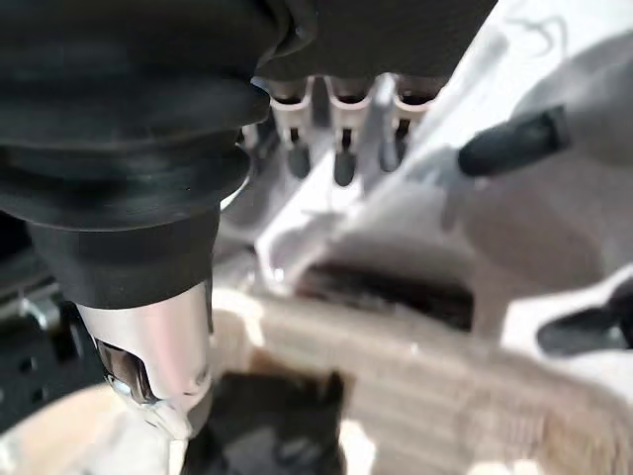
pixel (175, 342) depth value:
88 millimetres
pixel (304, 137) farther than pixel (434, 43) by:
101 millimetres
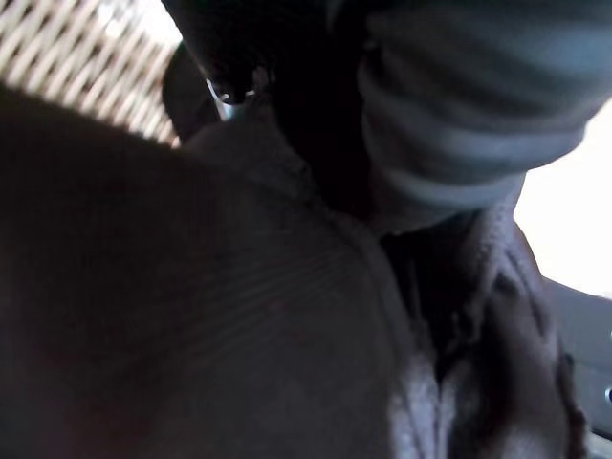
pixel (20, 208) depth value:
39 millimetres
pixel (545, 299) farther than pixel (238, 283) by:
21 millimetres
